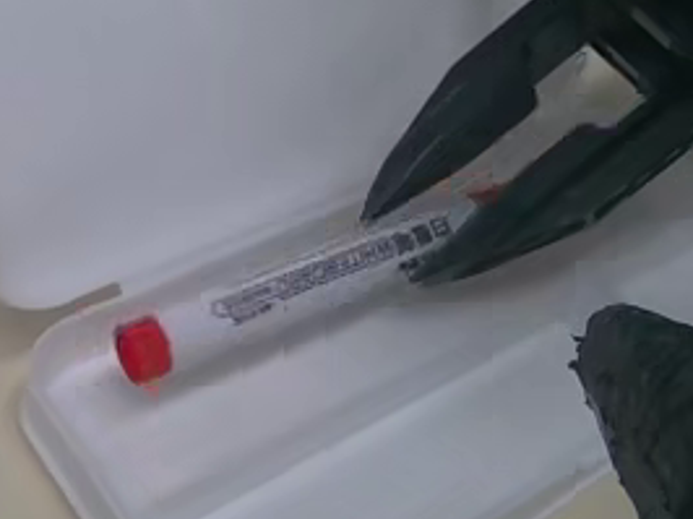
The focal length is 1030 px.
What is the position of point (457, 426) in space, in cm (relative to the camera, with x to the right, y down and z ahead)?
(2.4, 3.8, 24.0)

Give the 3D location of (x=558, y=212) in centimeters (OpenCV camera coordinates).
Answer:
(4.6, -1.0, 23.7)

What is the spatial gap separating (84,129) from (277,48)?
53 millimetres

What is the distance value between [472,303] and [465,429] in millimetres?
39

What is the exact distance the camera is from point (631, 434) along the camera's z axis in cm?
9.9

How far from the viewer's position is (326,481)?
8.76 inches

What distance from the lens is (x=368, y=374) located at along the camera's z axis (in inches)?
9.62

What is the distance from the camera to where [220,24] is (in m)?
0.23

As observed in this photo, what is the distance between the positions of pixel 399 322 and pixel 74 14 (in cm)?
10.7

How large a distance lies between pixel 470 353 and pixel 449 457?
31 millimetres

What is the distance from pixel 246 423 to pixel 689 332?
5.66 inches

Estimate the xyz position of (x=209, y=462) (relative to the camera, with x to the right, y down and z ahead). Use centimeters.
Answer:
(-2.9, 4.4, 21.8)

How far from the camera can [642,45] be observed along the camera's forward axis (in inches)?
9.33

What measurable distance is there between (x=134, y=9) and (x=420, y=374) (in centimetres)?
10.7

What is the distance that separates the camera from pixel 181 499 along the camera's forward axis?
0.21 meters

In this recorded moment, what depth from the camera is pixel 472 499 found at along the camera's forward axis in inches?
8.97

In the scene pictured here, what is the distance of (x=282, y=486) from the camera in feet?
0.72

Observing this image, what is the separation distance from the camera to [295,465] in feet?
0.73
